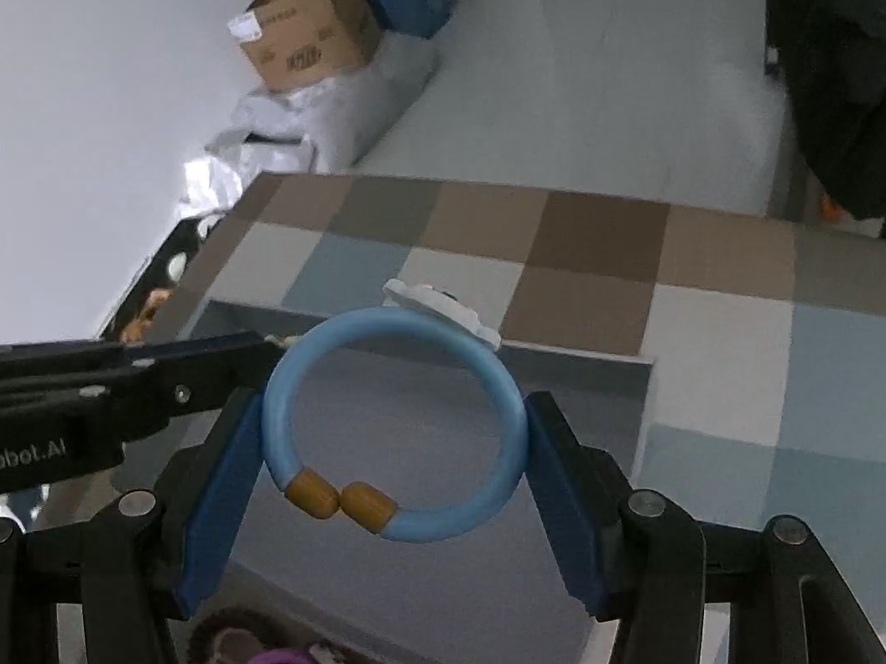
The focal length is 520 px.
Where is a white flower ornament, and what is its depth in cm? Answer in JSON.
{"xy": [439, 306], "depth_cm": 12.1}
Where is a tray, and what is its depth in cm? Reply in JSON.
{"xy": [581, 367], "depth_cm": 14.0}
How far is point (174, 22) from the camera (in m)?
0.98
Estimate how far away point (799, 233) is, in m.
0.18
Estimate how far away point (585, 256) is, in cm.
22.7
